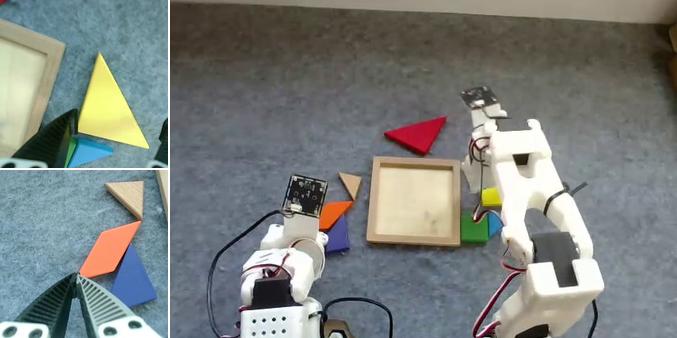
1. Could you figure out which of the spot at [64, 290] and the orange parallelogram at [110, 249] is farther away?
The orange parallelogram at [110, 249]
2. Could you figure out which of the spot at [53, 179] and the dark blue triangle at [132, 275] is farther away?
The spot at [53, 179]
3. Could you figure out which of the spot at [105, 297] and the spot at [132, 227] is farther away?
The spot at [132, 227]
4. Could you figure out which of the spot at [47, 212] and the tan triangle at [128, 192] is farther away?
The spot at [47, 212]
5. Say the depth of the spot at [14, 314]. In mm, please.
Roughly 150 mm
6. What's the z-distance of the spot at [146, 198] from the camera? In mm, please.
Roughly 143 mm
